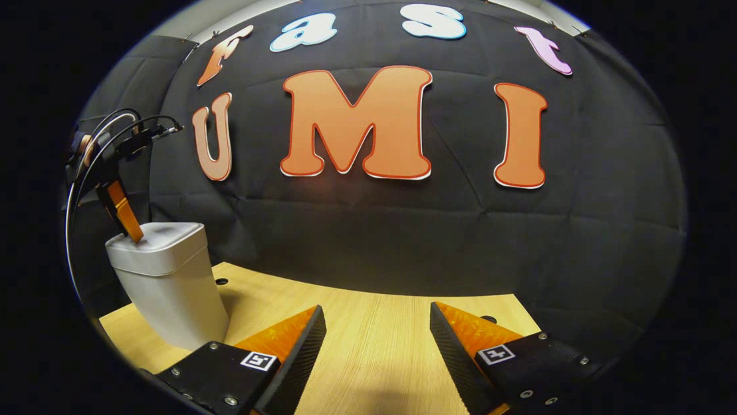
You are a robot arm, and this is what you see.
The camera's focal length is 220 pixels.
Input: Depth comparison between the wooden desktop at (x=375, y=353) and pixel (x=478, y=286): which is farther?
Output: pixel (x=478, y=286)
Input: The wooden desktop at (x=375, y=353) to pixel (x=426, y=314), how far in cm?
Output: around 19.7 cm
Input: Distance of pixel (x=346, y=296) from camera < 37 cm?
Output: no
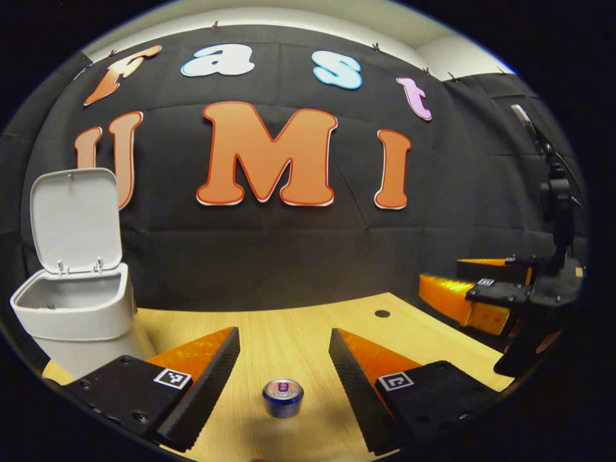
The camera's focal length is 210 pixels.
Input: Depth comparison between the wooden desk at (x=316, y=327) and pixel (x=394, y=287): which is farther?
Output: pixel (x=394, y=287)
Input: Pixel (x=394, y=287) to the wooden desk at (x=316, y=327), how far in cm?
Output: around 39.9 cm
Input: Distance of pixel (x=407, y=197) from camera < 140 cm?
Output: yes
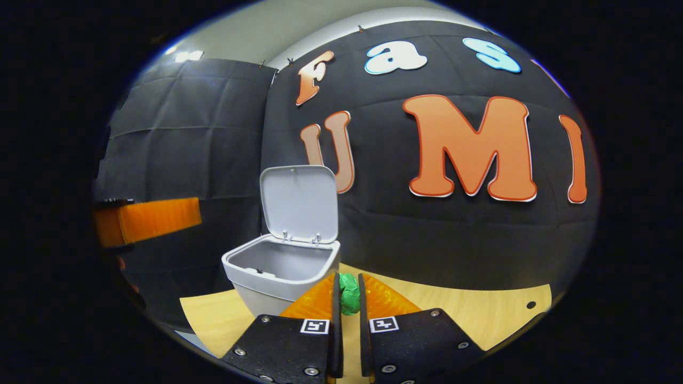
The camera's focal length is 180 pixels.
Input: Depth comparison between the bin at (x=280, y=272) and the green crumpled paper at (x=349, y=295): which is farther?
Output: the bin
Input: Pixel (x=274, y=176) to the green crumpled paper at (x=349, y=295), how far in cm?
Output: around 35.1 cm
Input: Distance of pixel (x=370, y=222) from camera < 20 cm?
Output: no
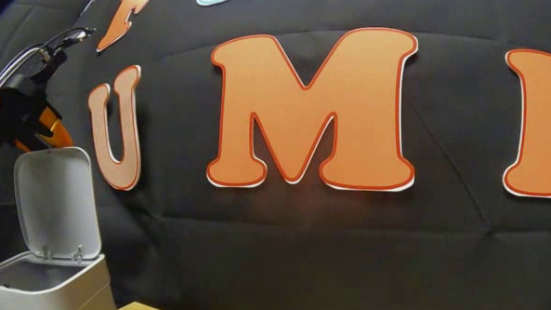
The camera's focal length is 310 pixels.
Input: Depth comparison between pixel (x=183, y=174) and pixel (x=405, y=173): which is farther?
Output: pixel (x=183, y=174)
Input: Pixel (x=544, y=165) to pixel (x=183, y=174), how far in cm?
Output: around 64.4 cm
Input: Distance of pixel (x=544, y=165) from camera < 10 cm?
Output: no
